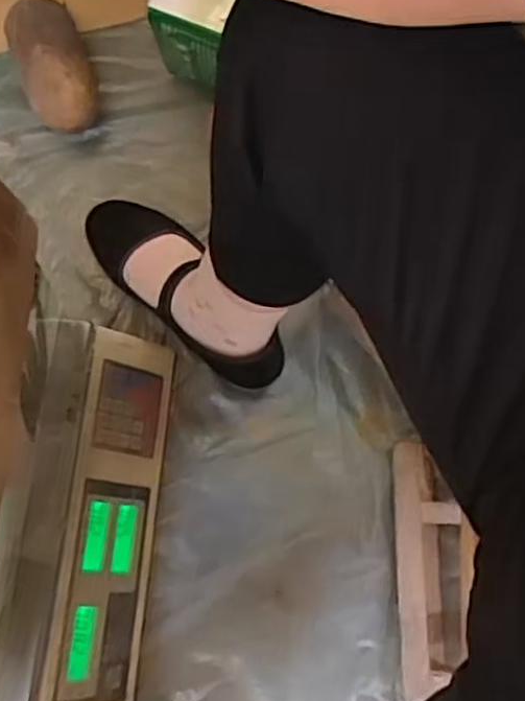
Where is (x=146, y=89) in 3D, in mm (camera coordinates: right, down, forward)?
(-127, -287, 779)

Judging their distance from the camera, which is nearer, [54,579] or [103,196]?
[54,579]

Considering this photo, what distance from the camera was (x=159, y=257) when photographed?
26.73 inches

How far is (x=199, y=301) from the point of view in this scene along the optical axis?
597 mm

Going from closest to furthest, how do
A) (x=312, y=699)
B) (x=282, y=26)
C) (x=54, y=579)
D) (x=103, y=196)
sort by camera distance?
1. (x=282, y=26)
2. (x=54, y=579)
3. (x=312, y=699)
4. (x=103, y=196)

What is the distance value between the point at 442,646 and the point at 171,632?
24.1cm

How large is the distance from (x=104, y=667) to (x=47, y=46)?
22.82 inches

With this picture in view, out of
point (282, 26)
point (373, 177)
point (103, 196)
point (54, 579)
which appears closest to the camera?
point (282, 26)

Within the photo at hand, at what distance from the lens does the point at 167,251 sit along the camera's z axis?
2.239 feet

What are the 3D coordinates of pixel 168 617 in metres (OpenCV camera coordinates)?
(-0.085, 0.239, 0.665)

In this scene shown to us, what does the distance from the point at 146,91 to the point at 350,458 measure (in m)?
0.45

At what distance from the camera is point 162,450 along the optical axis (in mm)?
681

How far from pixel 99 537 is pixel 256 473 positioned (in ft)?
0.52

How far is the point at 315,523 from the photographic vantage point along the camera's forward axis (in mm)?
692

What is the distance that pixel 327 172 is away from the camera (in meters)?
0.34

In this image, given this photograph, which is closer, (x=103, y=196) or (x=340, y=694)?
(x=340, y=694)

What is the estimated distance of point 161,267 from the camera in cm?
67.5

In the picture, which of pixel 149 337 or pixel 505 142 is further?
pixel 149 337

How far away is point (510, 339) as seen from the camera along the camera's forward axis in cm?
36.8

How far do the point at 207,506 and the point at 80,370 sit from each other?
0.18 metres

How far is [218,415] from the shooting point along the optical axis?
0.70 metres

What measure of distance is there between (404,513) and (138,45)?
0.56m

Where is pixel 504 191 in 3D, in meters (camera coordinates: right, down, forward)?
(0.108, -0.072, 0.333)
